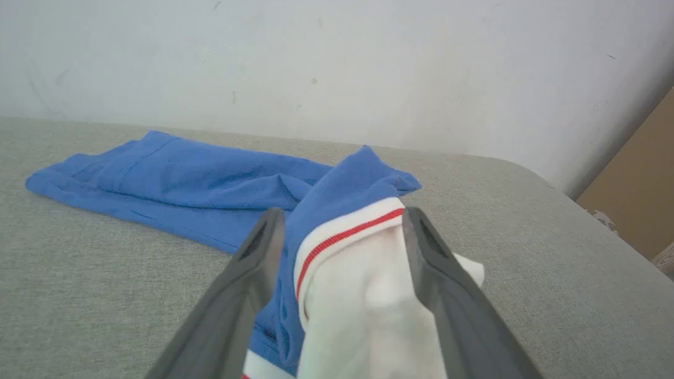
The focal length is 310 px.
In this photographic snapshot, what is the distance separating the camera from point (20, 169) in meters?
0.238

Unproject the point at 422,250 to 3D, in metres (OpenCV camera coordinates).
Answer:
(0.023, 0.017, 0.083)

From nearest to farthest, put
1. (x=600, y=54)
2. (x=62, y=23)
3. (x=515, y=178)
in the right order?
(x=62, y=23)
(x=515, y=178)
(x=600, y=54)

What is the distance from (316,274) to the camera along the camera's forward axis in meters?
0.123

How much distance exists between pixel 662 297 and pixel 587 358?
202mm

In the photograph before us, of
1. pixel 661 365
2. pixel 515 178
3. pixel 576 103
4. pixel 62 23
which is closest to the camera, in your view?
pixel 661 365

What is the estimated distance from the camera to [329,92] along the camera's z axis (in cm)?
52.2

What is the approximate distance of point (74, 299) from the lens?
16.9cm

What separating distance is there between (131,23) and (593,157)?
1184mm

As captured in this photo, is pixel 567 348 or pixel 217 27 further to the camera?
pixel 217 27

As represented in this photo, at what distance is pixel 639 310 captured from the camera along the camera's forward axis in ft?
0.940

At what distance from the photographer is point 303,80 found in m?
0.498

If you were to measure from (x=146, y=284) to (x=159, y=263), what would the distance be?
0.64 inches

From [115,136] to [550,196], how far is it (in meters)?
0.593

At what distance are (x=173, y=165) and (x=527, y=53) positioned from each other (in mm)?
665

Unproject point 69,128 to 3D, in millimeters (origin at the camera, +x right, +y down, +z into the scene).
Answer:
(-272, -62, 313)

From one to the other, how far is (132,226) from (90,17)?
334mm

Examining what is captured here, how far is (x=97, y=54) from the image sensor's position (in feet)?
1.318

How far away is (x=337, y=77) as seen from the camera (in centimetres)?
51.0

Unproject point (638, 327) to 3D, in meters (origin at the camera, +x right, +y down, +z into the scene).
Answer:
(0.285, 0.131, 0.266)

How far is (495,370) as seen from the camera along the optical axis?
2.15 inches

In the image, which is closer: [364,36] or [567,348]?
[567,348]

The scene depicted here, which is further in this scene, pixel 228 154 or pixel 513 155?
pixel 513 155
